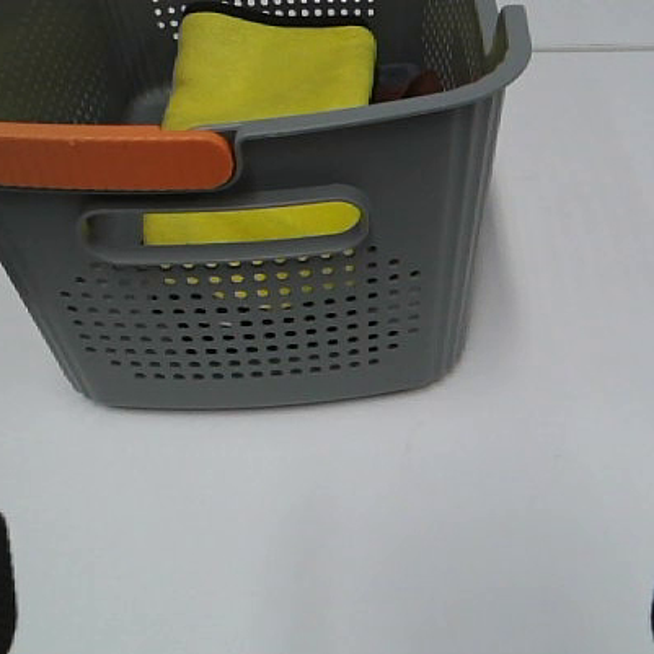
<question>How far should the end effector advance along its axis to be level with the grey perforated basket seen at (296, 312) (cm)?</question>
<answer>About 25.2 centimetres.</answer>
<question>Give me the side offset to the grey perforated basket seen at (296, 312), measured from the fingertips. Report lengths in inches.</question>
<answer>Left: 0.6 inches.</answer>
